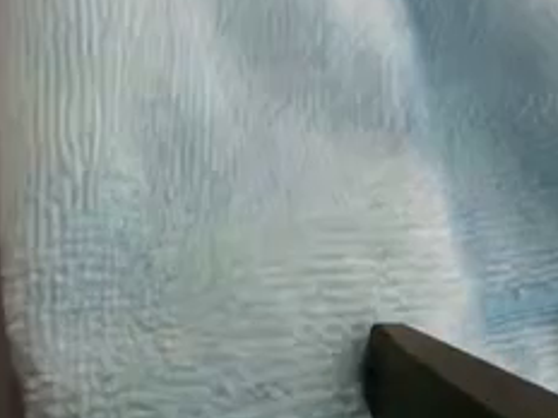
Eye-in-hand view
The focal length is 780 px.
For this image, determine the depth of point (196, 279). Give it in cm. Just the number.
11.8

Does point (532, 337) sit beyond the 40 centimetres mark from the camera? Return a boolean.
false

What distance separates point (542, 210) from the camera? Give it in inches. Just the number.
6.1

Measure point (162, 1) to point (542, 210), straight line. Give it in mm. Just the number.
78

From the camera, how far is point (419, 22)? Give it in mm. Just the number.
158

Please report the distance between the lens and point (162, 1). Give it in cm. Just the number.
13.3

